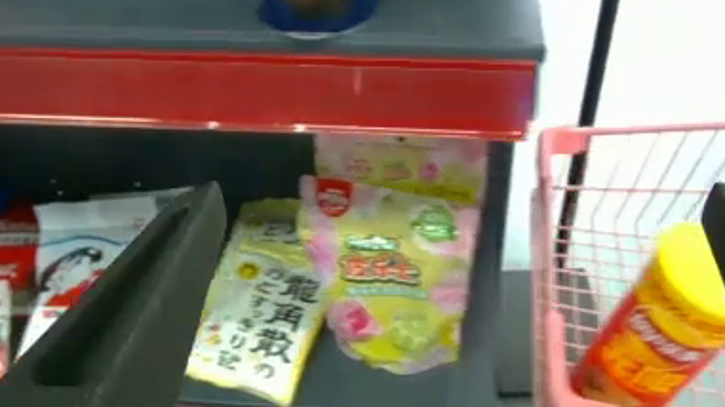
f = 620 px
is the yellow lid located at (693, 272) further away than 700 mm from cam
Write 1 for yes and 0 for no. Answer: 0
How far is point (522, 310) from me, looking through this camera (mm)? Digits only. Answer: 1255
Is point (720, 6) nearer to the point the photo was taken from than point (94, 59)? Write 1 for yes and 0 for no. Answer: 0
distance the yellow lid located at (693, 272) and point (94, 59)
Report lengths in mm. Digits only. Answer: 347
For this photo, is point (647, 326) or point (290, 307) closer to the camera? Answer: point (647, 326)
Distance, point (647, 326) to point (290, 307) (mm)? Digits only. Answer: 422
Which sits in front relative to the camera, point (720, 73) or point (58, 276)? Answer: point (58, 276)
